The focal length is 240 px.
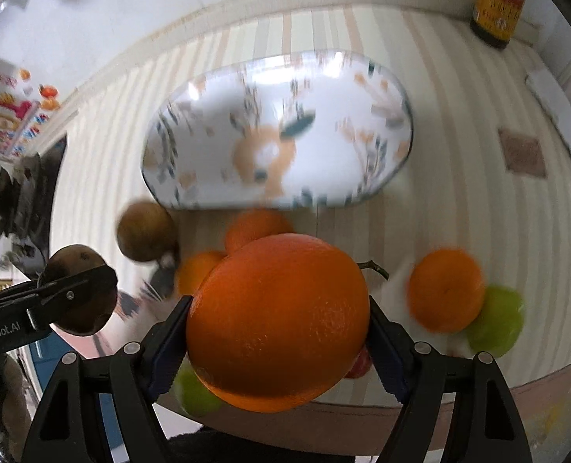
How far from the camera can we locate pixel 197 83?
23.2cm

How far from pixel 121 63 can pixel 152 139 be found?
26.7 cm

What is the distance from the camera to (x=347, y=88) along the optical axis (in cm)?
19.7

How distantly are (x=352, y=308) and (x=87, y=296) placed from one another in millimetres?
152

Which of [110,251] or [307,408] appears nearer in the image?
[307,408]

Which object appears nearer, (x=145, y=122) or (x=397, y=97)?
(x=397, y=97)

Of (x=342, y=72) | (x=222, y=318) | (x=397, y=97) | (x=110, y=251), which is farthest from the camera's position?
(x=110, y=251)

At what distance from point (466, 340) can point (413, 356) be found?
0.163 metres

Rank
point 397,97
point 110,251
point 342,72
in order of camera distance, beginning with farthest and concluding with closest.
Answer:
point 110,251, point 342,72, point 397,97

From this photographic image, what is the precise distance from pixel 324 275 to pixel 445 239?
0.527ft

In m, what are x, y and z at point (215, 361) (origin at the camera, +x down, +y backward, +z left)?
(0.041, -0.066, 0.022)

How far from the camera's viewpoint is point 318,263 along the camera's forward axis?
76 mm

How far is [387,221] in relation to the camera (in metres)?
0.190

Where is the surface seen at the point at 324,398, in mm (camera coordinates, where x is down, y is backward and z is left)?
(157, -186, -38)

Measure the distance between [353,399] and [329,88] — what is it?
0.973 feet

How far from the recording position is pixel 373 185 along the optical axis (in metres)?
0.169

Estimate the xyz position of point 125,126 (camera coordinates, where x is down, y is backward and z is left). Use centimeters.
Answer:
(-17.2, -30.1, 25.7)

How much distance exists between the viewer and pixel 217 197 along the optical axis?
0.698ft

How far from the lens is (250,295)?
2.69 inches

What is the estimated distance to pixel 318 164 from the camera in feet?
0.663

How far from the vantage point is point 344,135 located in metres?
0.199

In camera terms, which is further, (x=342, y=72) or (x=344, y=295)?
(x=342, y=72)

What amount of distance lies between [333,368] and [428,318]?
108mm
